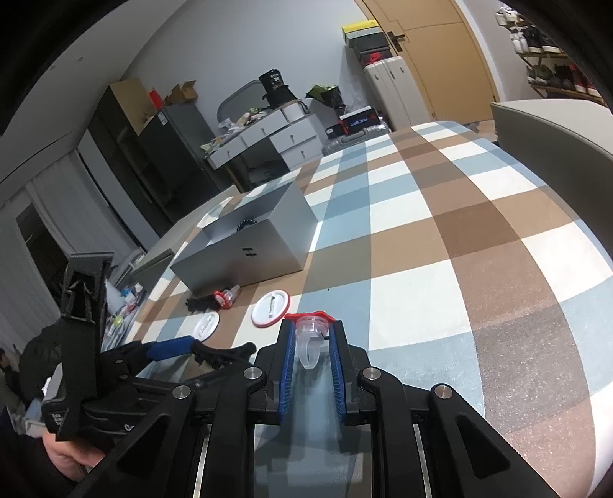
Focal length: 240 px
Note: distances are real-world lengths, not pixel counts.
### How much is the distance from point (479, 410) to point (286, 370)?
9.3 centimeters

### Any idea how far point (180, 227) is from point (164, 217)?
218.4 centimeters

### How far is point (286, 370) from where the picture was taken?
8.0 centimeters

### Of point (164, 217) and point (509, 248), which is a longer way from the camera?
Point (164, 217)

